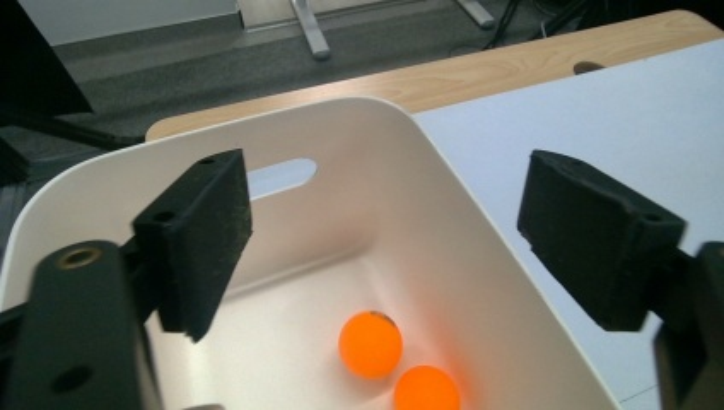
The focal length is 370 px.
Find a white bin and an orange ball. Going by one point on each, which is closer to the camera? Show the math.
White bin: at (376, 238), depth ≈ 29.2 cm
Orange ball: at (371, 337), depth ≈ 23.5 cm
Compare the depths: 23.5 < 29.2
Answer: orange ball
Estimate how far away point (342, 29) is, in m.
1.708
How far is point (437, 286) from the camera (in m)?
0.223
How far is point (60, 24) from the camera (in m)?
1.482
